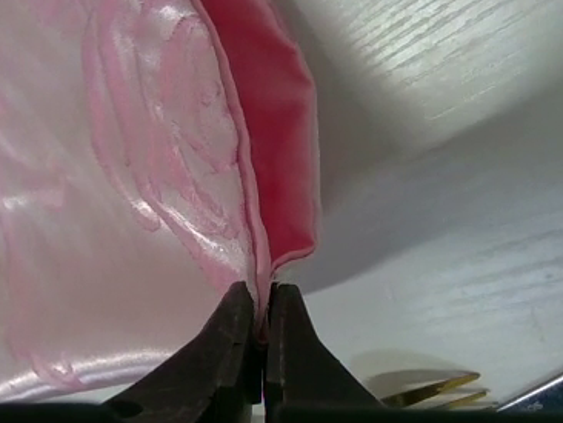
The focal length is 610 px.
From the camera, how far is pixel (489, 39)?
[A] 6.1 cm
[B] 2.8 cm
[C] 29.4 cm
[D] 13.4 cm
D

From the camera, how far is pixel (549, 3)?
[A] 12.5 cm
[B] 5.9 cm
A

From the camera, how far is pixel (128, 62)?
[A] 2.3 cm
[B] 9.0 cm
[C] 17.9 cm
[D] 4.6 cm
C

From the camera, how far is pixel (286, 369)?
[A] 25.2 cm
[B] 9.0 cm
[C] 15.1 cm
[D] 42.1 cm
B

From the camera, how far is pixel (26, 33)?
[A] 20.3 cm
[B] 12.6 cm
A

From the camera, how far is pixel (437, 91)?
[A] 14.5 cm
[B] 121.1 cm
[C] 59.7 cm
[D] 29.5 cm
A

Give the depth of pixel (229, 322) relative to the camera.
[A] 5.2 cm
[B] 11.4 cm
B

How much distance lies between pixel (549, 3) and pixel (26, 33), point to point?
[A] 16.2 cm
[B] 10.0 cm
A

